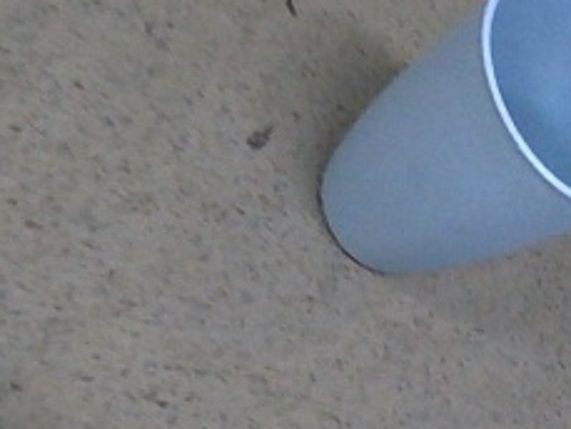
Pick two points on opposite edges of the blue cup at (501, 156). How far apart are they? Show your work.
Physical size ≈ 7.0 cm
Edges: (416, 63), (569, 230)
Apparent size = √((569 - 416)² + (230 - 63)²) = 226 px
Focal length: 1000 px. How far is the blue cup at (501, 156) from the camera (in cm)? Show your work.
Depth = focal length · physical size / apparent size = 1000 · 7.0 / 226 = 31.0 cm
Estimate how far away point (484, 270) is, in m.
0.403
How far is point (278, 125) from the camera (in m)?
0.364
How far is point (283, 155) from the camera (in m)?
0.362
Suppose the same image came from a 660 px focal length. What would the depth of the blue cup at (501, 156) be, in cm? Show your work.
Depth = focal length · physical size / apparent size = 660 · 7.0 / 226 = 20.4 cm
